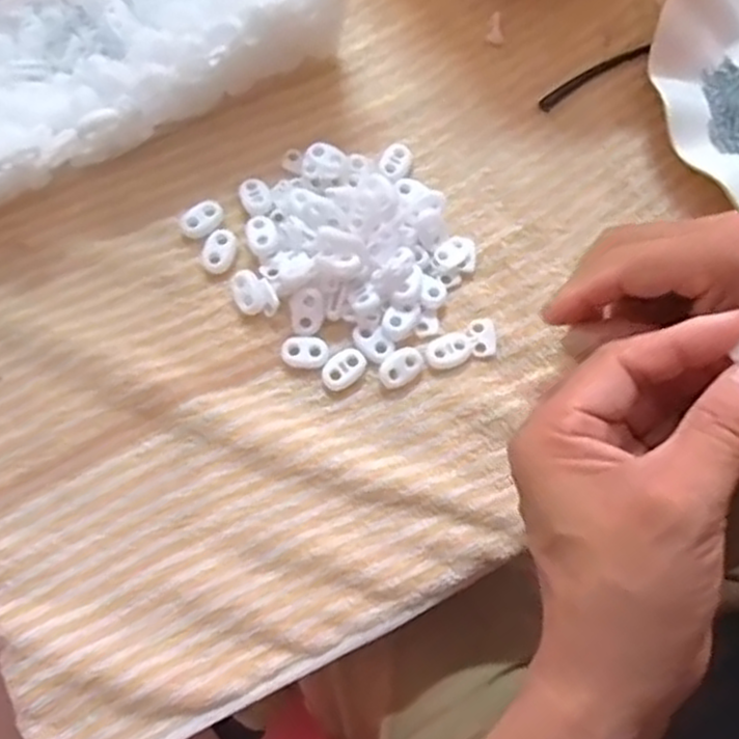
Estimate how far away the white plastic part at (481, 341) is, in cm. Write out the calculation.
Edge pixels: (481, 318), (481, 359)
Real span ≈ 2.0 cm
Apparent span = 359 - 318 = 41 px
Focal length ≈ 780 px
Distance from the camera = focal length × real span / apparent span = 780 × 2.0 / 41 = 38.0 cm
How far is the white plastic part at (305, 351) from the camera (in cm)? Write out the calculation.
Edge pixels: (280, 353), (329, 353)
Real span ≈ 2.3 cm
Apparent span = 329 - 280 = 49 px
Distance from the camera = focal length × real span / apparent span = 780 × 2.3 / 49 = 36.6 cm
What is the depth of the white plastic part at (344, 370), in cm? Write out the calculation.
Edge pixels: (324, 384), (362, 354)
Real span ≈ 2.3 cm
Apparent span = √((362 - 324)² + (384 - 354)²) = 48 px
Distance from the camera = focal length × real span / apparent span = 780 × 2.3 / 48 = 37.4 cm
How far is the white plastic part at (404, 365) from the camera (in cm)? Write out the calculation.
Edge pixels: (381, 384), (420, 352)
Real span ≈ 2.4 cm
Apparent span = √((420 - 381)² + (384 - 352)²) = 50 px
Distance from the camera = focal length × real span / apparent span = 780 × 2.4 / 50 = 37.4 cm
